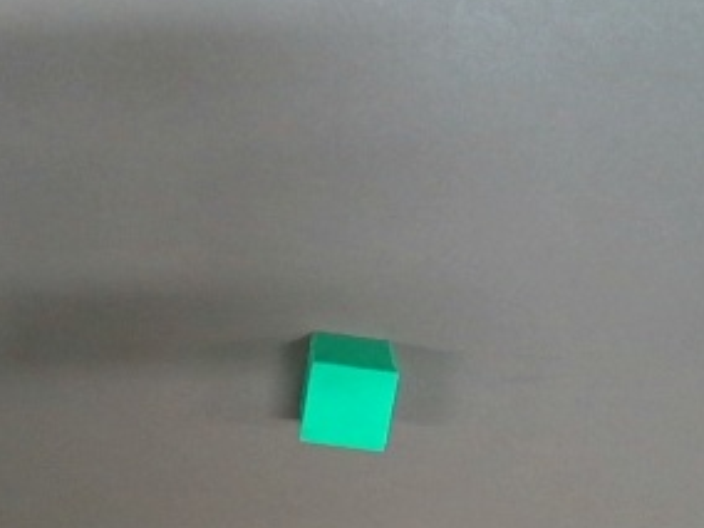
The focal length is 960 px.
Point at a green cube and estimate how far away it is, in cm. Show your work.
Position in the image: (350, 390)
Edges: (343, 444), (357, 339)
Apparent span = sqrt((357 - 343)^2 + (444 - 339)^2) = 106 px
Real span: about 4.5 cm
Distance from the camera = focal length * real span / apparent span = 960 * 4.5 / 106 = 40.8 cm
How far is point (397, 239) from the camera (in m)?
0.400
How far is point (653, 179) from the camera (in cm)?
39.1
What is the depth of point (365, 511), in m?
0.445
